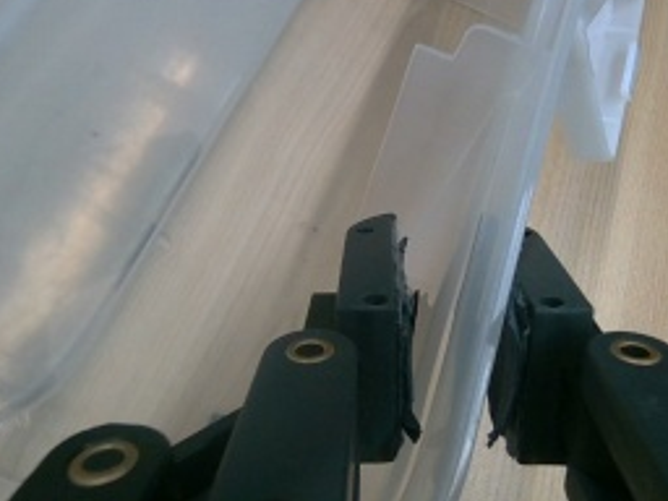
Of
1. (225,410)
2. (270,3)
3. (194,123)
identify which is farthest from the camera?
(270,3)

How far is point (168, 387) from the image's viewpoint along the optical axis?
0.161m

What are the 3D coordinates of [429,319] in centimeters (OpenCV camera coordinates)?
(1.5, 1.1, 8.7)

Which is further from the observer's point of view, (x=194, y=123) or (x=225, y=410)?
(x=194, y=123)

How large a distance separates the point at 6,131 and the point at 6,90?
16mm

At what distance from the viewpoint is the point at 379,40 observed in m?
0.218

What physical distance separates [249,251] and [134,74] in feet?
0.245

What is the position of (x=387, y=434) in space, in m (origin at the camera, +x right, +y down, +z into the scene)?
(0.008, 0.026, 0.079)

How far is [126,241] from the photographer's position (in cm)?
17.7

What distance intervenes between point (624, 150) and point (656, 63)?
51 millimetres

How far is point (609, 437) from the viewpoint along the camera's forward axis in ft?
0.203

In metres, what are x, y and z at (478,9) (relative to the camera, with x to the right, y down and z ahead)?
(0.060, -0.099, 0.230)

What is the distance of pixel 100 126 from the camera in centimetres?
19.1

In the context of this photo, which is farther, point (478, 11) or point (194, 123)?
point (478, 11)

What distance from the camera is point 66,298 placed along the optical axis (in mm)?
169

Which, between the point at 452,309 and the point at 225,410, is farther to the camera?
the point at 225,410

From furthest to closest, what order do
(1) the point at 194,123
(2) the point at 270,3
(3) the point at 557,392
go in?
(2) the point at 270,3
(1) the point at 194,123
(3) the point at 557,392

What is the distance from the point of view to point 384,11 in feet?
0.732

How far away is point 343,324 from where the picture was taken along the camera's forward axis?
0.262ft

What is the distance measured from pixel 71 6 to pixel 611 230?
0.205 meters

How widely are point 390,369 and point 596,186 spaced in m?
0.159

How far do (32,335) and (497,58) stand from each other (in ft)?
0.470

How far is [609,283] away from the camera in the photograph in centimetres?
18.8
